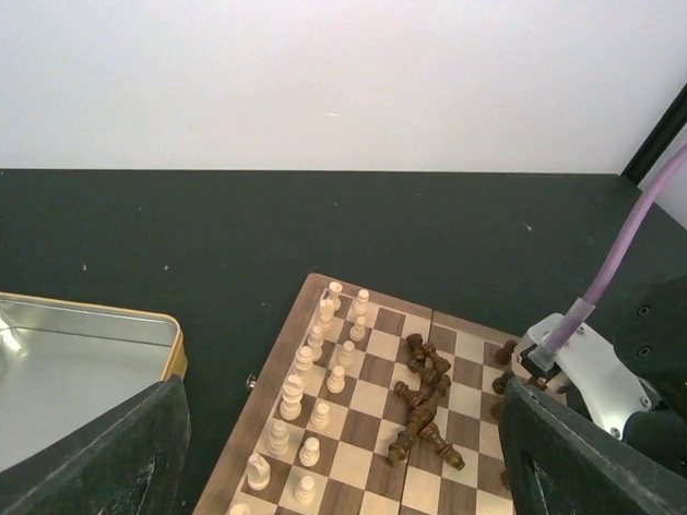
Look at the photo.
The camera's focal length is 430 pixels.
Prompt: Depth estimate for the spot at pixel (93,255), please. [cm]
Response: 49 cm

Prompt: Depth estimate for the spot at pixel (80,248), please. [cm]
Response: 49 cm

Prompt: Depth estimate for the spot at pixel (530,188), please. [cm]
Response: 74 cm

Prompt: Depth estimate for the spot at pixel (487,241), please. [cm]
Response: 61 cm

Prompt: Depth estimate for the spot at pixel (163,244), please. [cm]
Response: 51 cm

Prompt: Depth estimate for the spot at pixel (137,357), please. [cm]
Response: 40 cm

